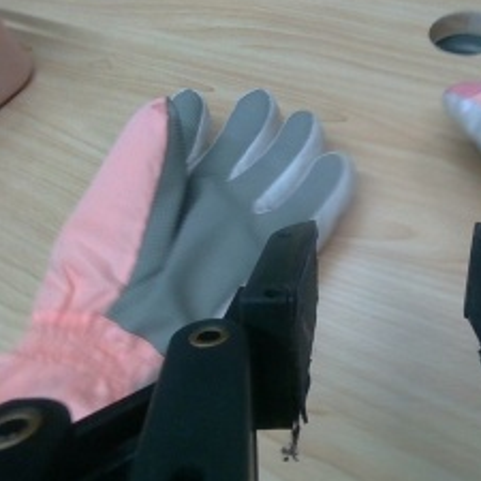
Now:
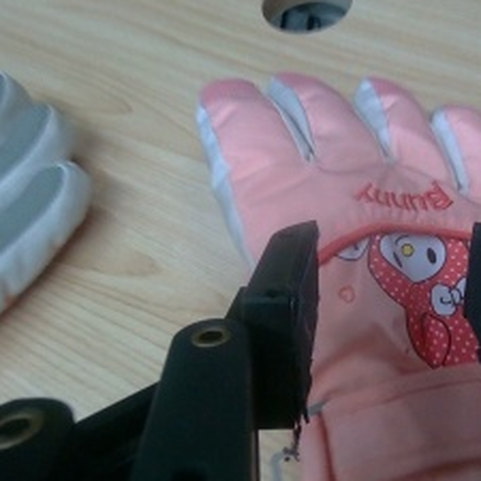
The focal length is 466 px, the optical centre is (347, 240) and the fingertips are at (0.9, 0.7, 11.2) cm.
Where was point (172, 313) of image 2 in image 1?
[438, 264]
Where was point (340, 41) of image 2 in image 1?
out of view
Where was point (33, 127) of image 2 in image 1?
[305, 126]
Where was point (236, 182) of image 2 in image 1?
out of view
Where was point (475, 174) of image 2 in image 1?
out of view
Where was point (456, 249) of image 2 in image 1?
out of view
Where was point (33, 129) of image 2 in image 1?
[305, 128]
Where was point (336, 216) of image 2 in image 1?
out of view
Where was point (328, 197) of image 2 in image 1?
out of view
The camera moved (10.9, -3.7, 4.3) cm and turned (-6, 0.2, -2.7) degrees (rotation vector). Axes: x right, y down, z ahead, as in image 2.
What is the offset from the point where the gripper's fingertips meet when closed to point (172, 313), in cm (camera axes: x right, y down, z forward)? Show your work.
In image 1: (438, 264)
Lens distortion: small
Corrected for the turn = (438, 264) rotated by (6, -0.2, 2.7) degrees = (436, 219)
Shift in x = 436 - 172 = 264 px
Pixels from centre = 436 - 347 = 89 px
Depth = (focal length * move right - pixels from centre * move ahead) / shift = (466 * 10.9 - 89 * 4.3) / 264 = (5079.4 - 382.7) / 264 = 4696.7 / 264 = 17.8 cm
Right of the camera = (x - centre x) * depth / focal length = (172 - 347) * 17.8 / 466 = -6.7 cm
Down from the camera = (y - centre y) * depth / focal length = (313 - 240) * 17.8 / 466 = 2.8 cm
Offset = (right, down, depth) - fingertips = (-6.7, 2.8, 17.8) - (0.9, 0.7, 11.2) = (-7.6, 2.1, 6.6) cm
Between the fingers? no
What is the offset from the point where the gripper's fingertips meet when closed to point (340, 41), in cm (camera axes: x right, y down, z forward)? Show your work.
In image 1: out of view, so can't triangulate
Estimated depth ~ 23.7 cm
Right of the camera = (x - centre x) * depth / focal length = (340 - 347) * 23.7 / 466 = -0.4 cm
Down from the camera = (y - centre y) * depth / focal length = (41 - 240) * 23.7 / 466 = -10.1 cm
Offset = (right, down, depth) - fingertips = (-0.4, -10.1, 23.7) - (0.9, 0.7, 11.2) = (-1.3, -10.8, 12.5) cm
Between the fingers? no
